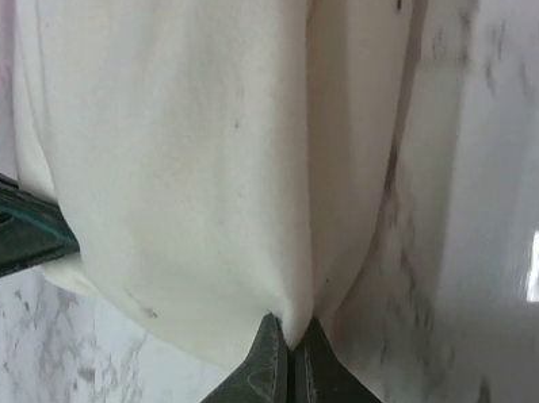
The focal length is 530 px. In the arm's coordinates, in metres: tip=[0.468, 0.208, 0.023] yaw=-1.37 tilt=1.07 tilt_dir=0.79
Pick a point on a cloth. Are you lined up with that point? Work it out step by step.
Cloth: pixel (206, 75)
Where the gripper would land if lowered straight down: (323, 323)
Gap right in the image ≈ -0.025 m
Gap up in the image ≈ 0.073 m
Image right, in the arm's axes = (cos(yaw), sin(yaw)) = (cos(-1.37), sin(-1.37)) = (0.199, -0.980)
Image up, in the arm's axes = (-sin(yaw), cos(yaw)) = (0.980, 0.199)
Move = gap right * image right + gap up * image up = -0.025 * (0.199, -0.980) + 0.073 * (0.980, 0.199) = (0.067, 0.039) m
New position = tip + move = (0.468, 0.208) + (0.067, 0.039) = (0.535, 0.247) m
Distance to move = sqrt(0.067^2 + 0.039^2) = 0.078 m
Lined up (within 0.02 m)? 0.078 >= 0.02, so no
